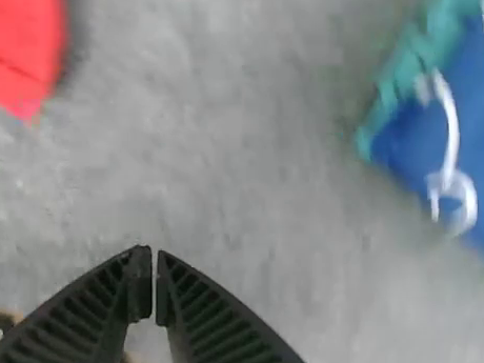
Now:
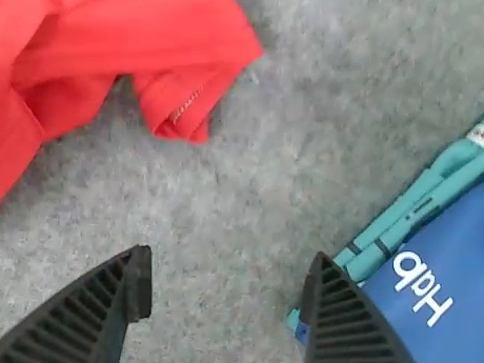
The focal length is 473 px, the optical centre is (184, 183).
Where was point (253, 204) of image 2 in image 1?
[287, 6]
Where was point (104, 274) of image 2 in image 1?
on the gripper
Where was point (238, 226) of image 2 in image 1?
[273, 40]
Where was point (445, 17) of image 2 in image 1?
out of view
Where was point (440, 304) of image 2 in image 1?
out of view
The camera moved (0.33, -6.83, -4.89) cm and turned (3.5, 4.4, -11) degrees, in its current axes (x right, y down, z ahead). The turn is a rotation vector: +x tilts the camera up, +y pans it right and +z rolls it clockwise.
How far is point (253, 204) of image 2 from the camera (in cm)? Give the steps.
Same point in image 1: (287, 6)
Lens distortion: small
Corrected for the turn = (287, 6) rotated by (-3.5, -4.4, 11) degrees = (276, 59)
Shift in y = 59 - 204 = -145 px
Pixels from centre = 59 - 183 = -124 px
Depth = (focal length × move down - pixels from centre × move ahead) / shift = (473 × (-6.83) - (-124) × (-4.89)) / (-145) = (-3230.59 - 606.36) / (-145) = -3836.95 / (-145) = 26.5 cm
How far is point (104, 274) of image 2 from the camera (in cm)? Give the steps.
Same point in image 1: it moves with the camera, so can't triangulate
Depth by eye ≈ 11.9 cm
